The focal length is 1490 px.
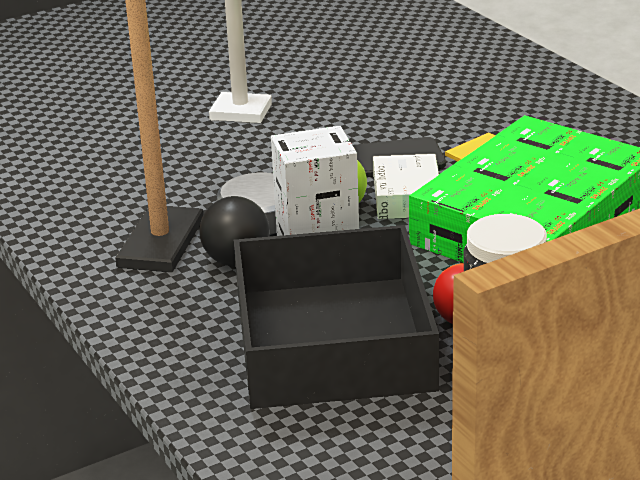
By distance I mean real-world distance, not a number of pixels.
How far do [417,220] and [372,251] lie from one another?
0.08m

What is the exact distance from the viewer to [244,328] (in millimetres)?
1278

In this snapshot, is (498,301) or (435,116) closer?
(498,301)

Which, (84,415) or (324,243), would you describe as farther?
(84,415)

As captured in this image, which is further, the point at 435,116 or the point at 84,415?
the point at 84,415

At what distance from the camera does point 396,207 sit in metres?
1.55

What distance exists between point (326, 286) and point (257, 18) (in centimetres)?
70.9

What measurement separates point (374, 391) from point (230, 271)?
25.6cm

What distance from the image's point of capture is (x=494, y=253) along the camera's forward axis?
4.026ft

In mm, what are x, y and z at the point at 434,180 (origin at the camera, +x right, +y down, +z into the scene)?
(116, -60, 1502)

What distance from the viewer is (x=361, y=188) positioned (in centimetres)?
154.6

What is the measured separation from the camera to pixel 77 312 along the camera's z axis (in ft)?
4.66

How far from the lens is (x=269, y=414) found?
1271mm

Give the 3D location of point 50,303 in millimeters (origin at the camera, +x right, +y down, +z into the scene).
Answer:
(-262, 62, 1445)

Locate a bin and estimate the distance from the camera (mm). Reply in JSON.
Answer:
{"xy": [334, 306], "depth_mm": 1408}

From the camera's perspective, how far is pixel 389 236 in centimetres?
142.0

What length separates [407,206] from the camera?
1.55m

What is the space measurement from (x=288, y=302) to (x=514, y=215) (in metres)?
0.26
